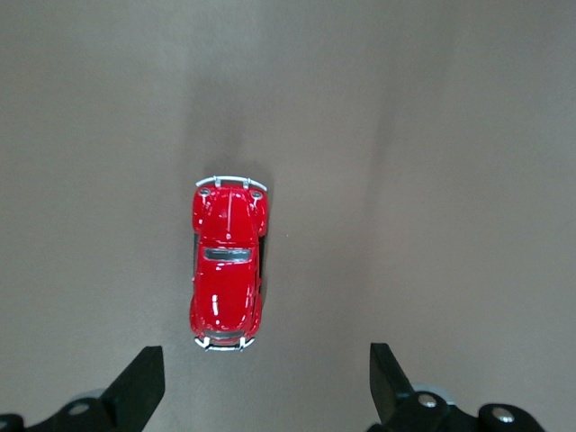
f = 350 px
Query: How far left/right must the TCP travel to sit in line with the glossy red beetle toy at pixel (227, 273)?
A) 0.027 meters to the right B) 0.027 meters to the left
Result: B) 0.027 meters to the left
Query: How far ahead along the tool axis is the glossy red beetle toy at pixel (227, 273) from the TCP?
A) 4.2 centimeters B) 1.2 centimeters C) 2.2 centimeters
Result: A) 4.2 centimeters
